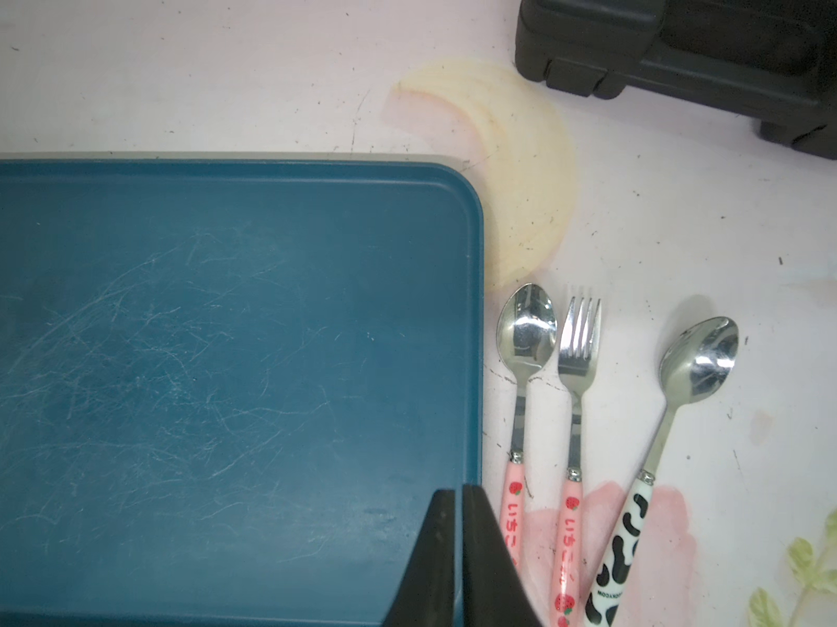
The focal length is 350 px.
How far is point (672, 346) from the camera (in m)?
0.213
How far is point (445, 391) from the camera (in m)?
0.218
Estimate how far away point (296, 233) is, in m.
0.229
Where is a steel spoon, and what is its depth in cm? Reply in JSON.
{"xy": [698, 362], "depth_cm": 20.3}
